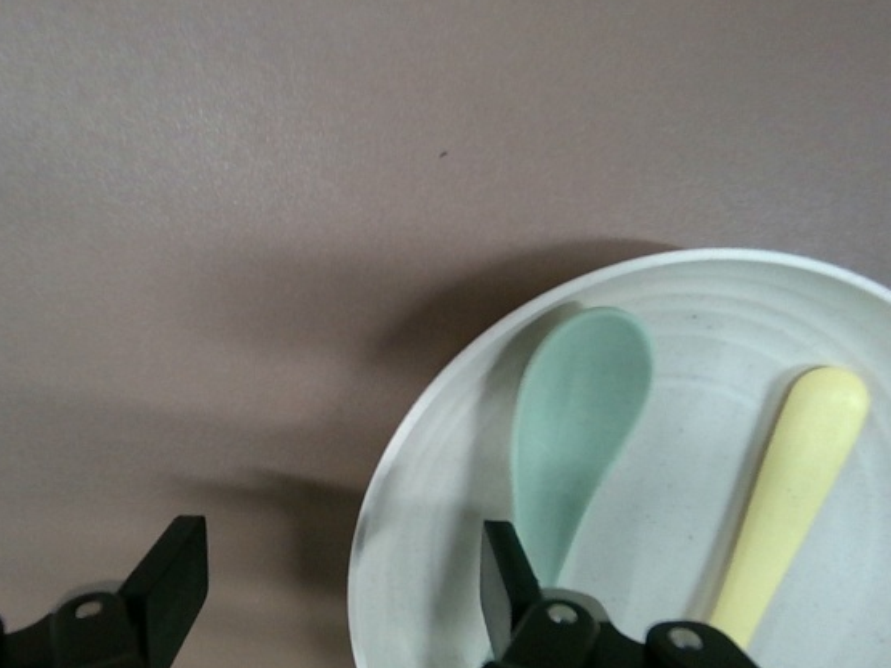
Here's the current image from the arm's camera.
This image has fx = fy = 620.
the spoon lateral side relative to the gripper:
right
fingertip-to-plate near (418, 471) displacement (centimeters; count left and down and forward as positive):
-2.1, -1.7, 2.9
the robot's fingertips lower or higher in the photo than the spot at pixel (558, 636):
higher
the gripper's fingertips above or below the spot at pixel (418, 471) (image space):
below
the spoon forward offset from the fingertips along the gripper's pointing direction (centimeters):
2.4
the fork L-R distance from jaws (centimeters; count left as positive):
-13.9
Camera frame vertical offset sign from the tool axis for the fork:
up
